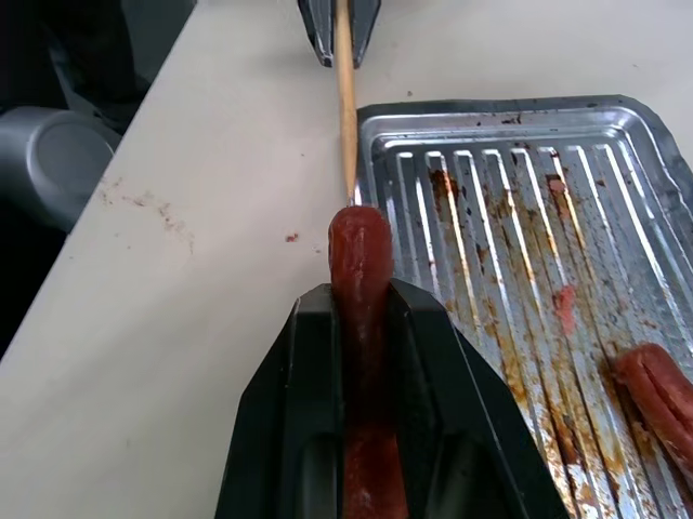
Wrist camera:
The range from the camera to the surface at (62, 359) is 147 mm.
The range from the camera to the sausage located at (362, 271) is 86 mm.
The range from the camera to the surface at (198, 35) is 222 mm.
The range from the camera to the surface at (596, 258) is 171 mm.
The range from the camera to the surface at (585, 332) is 157 mm.
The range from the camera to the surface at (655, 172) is 183 mm.
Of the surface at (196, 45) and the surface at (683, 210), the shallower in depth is the surface at (683, 210).
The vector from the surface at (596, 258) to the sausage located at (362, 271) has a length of 131 mm.
